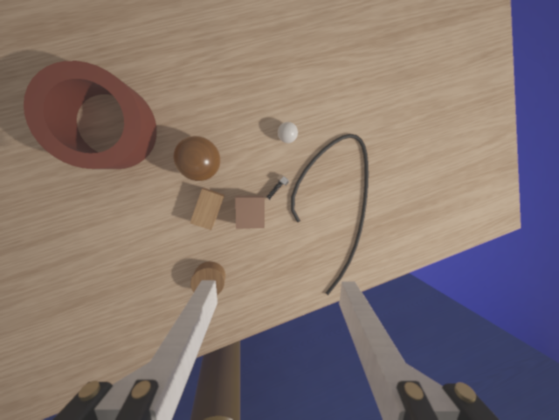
depth at the cylinder at (209, 274):
12.3 inches
depth at the spot at (330, 28):
12.0 inches
depth at the bolt at (278, 185):
12.6 inches
